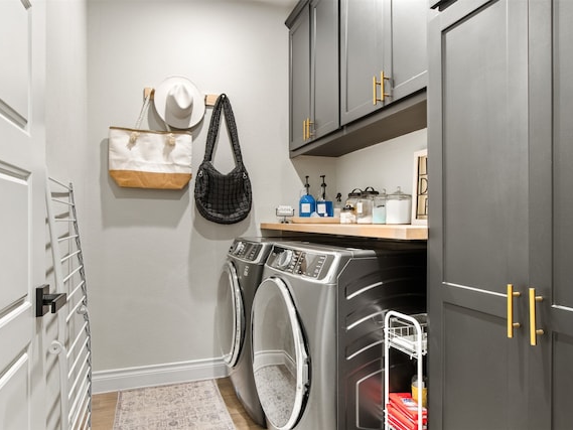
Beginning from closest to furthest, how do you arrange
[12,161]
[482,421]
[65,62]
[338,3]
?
1. [12,161]
2. [482,421]
3. [65,62]
4. [338,3]

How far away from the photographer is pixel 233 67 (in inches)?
121

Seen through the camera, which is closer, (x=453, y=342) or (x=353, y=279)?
(x=453, y=342)

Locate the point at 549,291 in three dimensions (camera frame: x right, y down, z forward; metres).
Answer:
(0.63, 0.18, 0.98)

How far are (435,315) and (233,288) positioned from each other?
134 centimetres

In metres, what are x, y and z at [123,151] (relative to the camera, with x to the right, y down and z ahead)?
(-1.05, -0.41, 2.73)

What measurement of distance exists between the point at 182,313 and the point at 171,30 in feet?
6.46

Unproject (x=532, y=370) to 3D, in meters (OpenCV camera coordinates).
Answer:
(0.61, 0.39, 1.02)

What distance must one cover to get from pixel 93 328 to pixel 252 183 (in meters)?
1.44

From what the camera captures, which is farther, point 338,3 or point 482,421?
point 338,3

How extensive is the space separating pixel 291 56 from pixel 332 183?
1.00 metres

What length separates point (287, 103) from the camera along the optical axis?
10.5ft

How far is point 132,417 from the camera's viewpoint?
94.3 inches

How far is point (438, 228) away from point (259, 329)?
3.52 ft

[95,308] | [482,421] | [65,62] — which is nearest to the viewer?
[482,421]

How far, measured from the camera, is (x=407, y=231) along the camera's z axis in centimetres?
148

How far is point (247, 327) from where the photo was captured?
2.26 meters

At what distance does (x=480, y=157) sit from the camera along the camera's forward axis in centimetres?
120

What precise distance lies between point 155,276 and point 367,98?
1848mm

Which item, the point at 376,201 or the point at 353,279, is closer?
the point at 353,279

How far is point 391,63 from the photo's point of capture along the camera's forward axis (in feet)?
5.90

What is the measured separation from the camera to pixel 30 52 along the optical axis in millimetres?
1042

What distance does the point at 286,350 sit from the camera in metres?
1.74
